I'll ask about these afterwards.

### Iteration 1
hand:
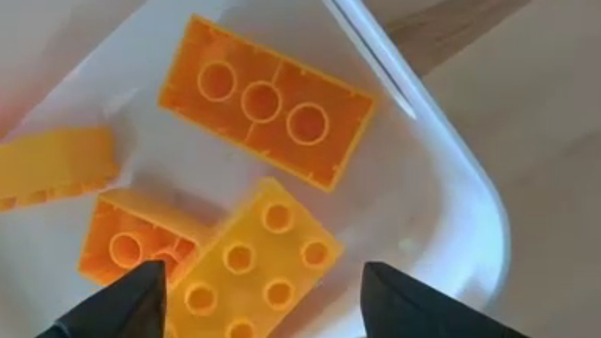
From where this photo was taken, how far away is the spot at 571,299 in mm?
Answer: 174mm
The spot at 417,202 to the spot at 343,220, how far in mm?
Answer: 25mm

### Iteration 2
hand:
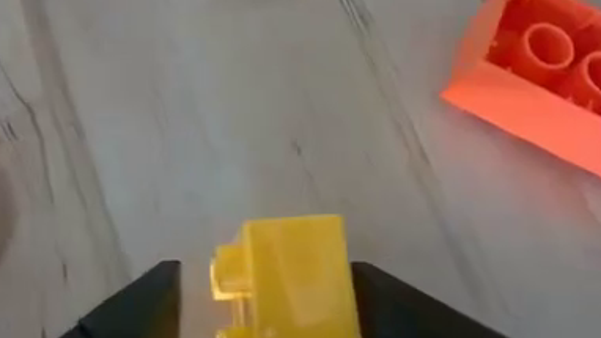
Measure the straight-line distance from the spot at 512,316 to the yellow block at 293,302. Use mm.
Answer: 72mm
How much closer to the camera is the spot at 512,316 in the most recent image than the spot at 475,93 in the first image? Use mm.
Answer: 37mm

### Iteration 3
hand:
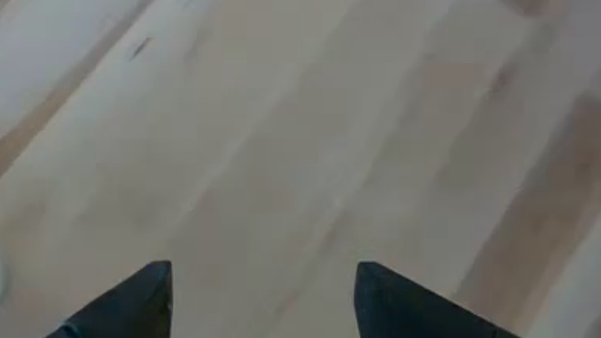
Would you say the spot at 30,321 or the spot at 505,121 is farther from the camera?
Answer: the spot at 505,121
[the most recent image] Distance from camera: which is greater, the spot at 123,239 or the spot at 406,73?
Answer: the spot at 406,73
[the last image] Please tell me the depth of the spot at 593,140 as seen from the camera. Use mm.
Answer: 312mm
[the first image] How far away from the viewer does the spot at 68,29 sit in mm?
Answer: 175mm
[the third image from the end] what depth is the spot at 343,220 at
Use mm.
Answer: 183mm
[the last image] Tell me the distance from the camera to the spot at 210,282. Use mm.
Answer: 250mm
